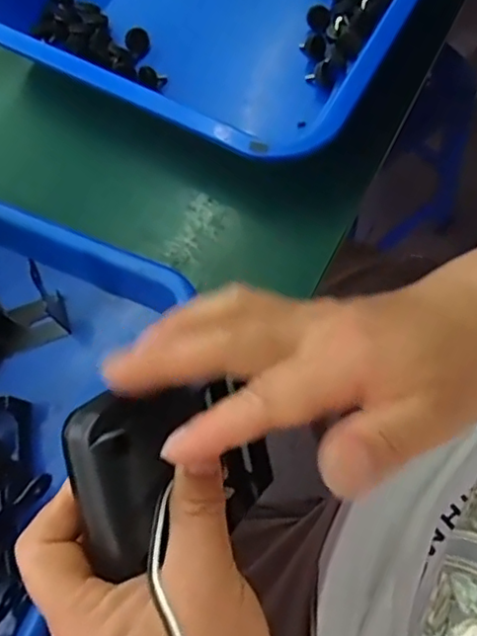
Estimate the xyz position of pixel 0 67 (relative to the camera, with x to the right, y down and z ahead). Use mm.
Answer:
(-164, -173, 406)

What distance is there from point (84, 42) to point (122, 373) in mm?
270

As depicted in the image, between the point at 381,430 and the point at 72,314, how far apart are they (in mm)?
208

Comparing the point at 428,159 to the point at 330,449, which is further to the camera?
the point at 428,159

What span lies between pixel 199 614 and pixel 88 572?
45 mm

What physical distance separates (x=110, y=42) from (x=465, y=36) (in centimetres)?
86.3

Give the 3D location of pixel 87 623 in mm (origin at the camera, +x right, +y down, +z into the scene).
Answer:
(-51, 104, 226)

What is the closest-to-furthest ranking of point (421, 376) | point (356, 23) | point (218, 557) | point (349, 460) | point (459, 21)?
point (349, 460), point (421, 376), point (218, 557), point (356, 23), point (459, 21)

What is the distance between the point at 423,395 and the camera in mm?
209

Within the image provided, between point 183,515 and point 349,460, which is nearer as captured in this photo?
point 349,460

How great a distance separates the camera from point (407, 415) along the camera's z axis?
206mm

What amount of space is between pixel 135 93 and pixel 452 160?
0.84 meters

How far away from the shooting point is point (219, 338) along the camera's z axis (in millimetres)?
230

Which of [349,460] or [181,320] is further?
[181,320]

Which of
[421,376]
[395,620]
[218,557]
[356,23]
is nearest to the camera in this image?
[421,376]

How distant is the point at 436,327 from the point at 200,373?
9.1 centimetres

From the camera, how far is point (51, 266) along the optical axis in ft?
1.15

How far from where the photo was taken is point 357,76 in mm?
318

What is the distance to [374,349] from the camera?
0.21 metres

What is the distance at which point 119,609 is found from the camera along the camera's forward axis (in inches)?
9.00

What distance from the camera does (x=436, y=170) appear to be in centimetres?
104.4

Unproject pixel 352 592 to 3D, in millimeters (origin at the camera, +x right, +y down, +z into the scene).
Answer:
(76, 178, 414)

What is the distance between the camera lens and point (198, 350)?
22.9 cm
